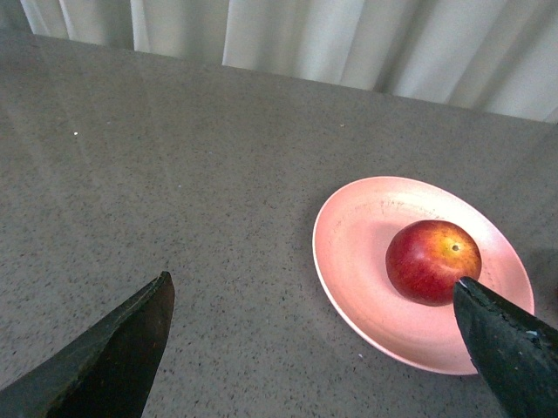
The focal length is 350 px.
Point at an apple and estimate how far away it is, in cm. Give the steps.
Location: (432, 252)
Opposite edges: (396, 290), (466, 232)
Size in pixels = sqrt((466 - 396)^2 + (290 - 232)^2) = 91 px
Real size ≈ 8.1 cm
Distance from the camera = focal length * real size / size in pixels = 350 * 8.1 / 91 = 31.2 cm
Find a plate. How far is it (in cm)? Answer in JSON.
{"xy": [359, 219], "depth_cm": 39.8}
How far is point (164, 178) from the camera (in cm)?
40.9
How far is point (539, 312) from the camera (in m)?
0.357
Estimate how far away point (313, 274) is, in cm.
34.7
